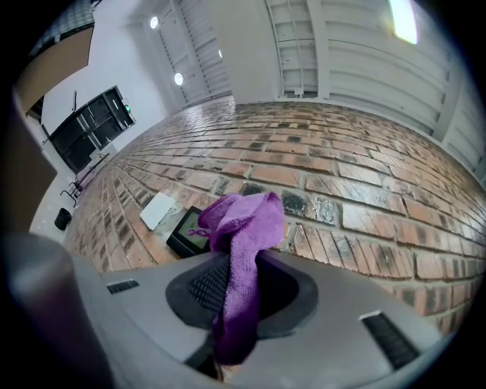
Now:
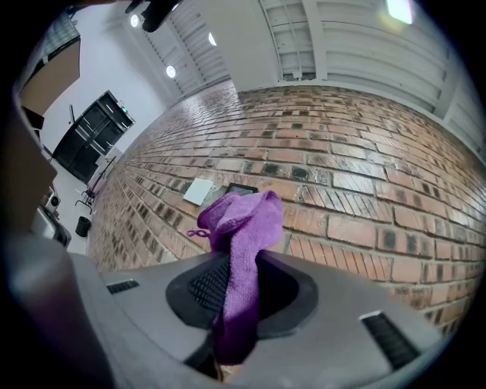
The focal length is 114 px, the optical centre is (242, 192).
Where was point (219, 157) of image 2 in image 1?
[193, 169]
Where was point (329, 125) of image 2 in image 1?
[334, 141]
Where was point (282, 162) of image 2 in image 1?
[269, 183]
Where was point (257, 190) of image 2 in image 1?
hidden
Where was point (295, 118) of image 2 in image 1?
[292, 131]
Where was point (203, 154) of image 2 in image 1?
[178, 163]
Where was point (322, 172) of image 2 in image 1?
[326, 204]
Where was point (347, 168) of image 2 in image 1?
[360, 198]
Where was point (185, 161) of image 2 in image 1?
[159, 169]
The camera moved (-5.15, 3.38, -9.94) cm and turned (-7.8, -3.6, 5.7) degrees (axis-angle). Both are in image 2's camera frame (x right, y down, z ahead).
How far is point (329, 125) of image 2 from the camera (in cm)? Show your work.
Match in image 1: (334, 141)
Lens distortion: too large to triangulate
Depth by eye ≈ 33.8 cm
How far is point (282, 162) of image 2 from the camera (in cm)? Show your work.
Match in image 1: (269, 183)
Lens distortion: small
Without the rotation = (269, 183) rotated by (7.8, 3.6, -5.7) degrees = (276, 164)
Disparity in x = 276 − 282 = -6 px, too small to triangulate
Depth by eye ≈ 32.3 cm
